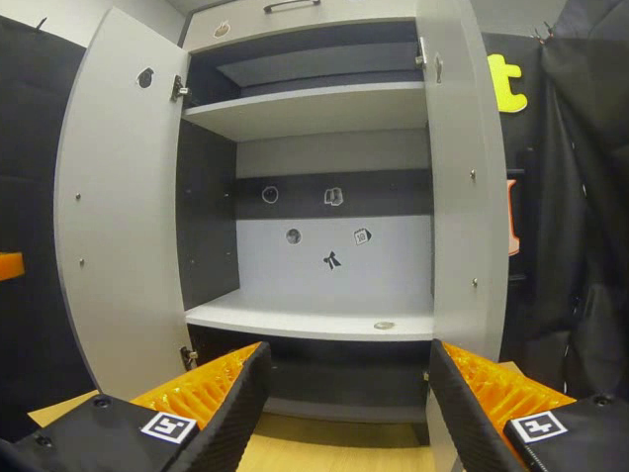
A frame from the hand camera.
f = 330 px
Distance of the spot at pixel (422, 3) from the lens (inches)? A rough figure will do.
13 in
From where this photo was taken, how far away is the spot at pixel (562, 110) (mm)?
772 mm
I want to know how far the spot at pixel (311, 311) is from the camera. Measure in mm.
679 mm
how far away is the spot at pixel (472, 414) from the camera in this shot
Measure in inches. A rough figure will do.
3 in
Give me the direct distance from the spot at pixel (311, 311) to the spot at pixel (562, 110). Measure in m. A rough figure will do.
1.10 m
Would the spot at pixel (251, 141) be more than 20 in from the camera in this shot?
yes
